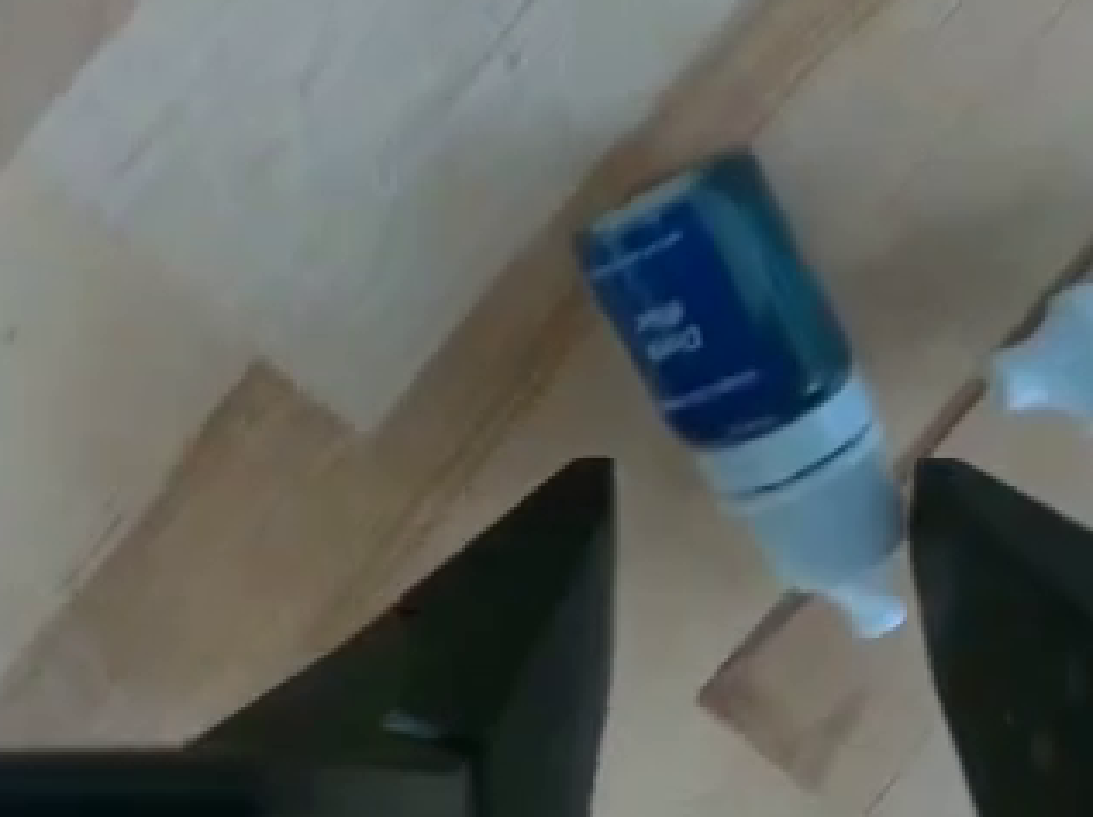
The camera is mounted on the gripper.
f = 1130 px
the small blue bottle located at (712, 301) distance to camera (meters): 0.097
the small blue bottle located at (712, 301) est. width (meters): 0.016
